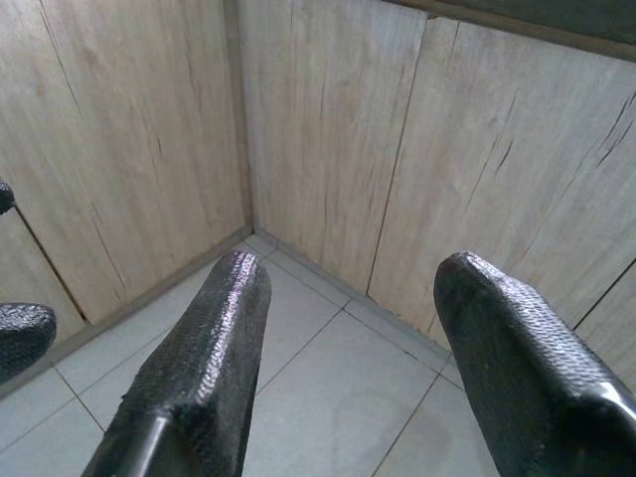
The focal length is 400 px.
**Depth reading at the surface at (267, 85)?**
90.0 centimeters

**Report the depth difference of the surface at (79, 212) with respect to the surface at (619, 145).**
26.4 centimeters

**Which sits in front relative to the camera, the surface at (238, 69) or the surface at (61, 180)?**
the surface at (61, 180)

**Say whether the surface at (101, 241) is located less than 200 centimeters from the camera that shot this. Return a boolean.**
true

